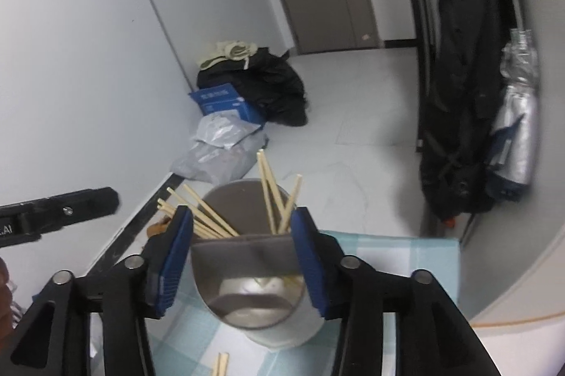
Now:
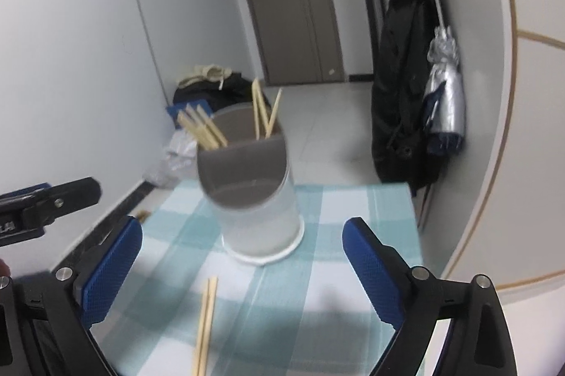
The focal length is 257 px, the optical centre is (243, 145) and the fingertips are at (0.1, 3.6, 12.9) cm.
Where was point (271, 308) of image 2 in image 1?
out of view
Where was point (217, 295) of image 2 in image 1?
[227, 374]
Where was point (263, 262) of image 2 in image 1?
[277, 345]
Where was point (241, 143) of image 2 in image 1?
[252, 235]
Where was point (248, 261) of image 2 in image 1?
[261, 343]
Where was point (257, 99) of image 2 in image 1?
[265, 174]
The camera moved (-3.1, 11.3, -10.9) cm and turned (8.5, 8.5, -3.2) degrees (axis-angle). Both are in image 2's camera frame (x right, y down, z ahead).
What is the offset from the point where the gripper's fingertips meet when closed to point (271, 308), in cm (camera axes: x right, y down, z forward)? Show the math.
Same point in image 1: out of view, so can't triangulate
Depth: about 24.2 cm
Right of the camera: about 3.0 cm
Down from the camera: about 18.2 cm
From the fingertips = (right, down, depth) - fingertips = (3.0, 18.2, 24.2) - (0.1, 3.6, 12.9) = (2.9, 14.6, 11.3) cm
Between the fingers? no
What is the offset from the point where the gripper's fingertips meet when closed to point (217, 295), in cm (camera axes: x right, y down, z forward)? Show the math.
Same point in image 1: (227, 374)
Lens distortion: too large to triangulate
Depth: about 27.3 cm
Right of the camera: about -3.2 cm
Down from the camera: about 18.3 cm
From the fingertips = (right, down, depth) - fingertips = (-3.2, 18.3, 27.3) - (0.1, 3.6, 12.9) = (-3.3, 14.7, 14.4) cm
Between the fingers? no
